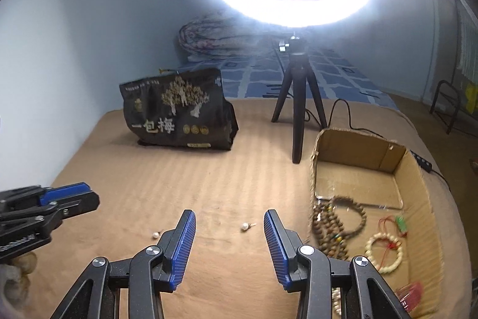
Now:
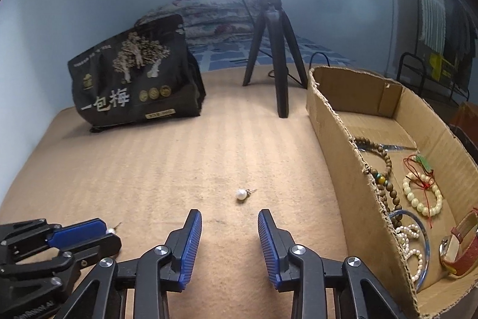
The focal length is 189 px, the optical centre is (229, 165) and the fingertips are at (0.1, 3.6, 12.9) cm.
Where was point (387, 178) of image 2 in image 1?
[351, 235]
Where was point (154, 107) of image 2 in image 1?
[195, 139]
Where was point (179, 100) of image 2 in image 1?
[214, 138]
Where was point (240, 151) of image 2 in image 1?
[252, 194]
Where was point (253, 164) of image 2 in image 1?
[259, 205]
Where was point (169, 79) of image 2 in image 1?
[207, 121]
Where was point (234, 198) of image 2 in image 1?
[240, 227]
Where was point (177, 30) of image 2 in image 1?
[216, 81]
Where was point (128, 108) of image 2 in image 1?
[173, 135]
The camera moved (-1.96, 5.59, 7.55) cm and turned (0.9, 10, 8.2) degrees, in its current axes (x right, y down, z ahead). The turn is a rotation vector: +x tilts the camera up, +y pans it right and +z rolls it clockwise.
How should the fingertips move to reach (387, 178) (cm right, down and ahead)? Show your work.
Match in image 1: (351, 235)
Lens distortion: too large to triangulate
Depth by eye: about 13.9 cm
Right of the camera: about 15.6 cm
Down from the camera: about 1.2 cm
From the fingertips = (right, down, depth) - fingertips = (15.6, 1.2, 13.9) - (0.1, 3.6, 12.9) = (15.5, -2.4, 1.0) cm
Between the fingers? no
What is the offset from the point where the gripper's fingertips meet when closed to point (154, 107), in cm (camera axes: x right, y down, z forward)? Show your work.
Match in image 1: (195, 139)
Lens distortion: too large to triangulate
Depth by eye: about 24.9 cm
Right of the camera: about -10.8 cm
Down from the camera: about -8.5 cm
From the fingertips = (right, down, depth) - fingertips = (-10.8, -8.5, 24.9) - (0.1, 3.6, 12.9) = (-10.9, -12.1, 12.0) cm
Between the fingers? no
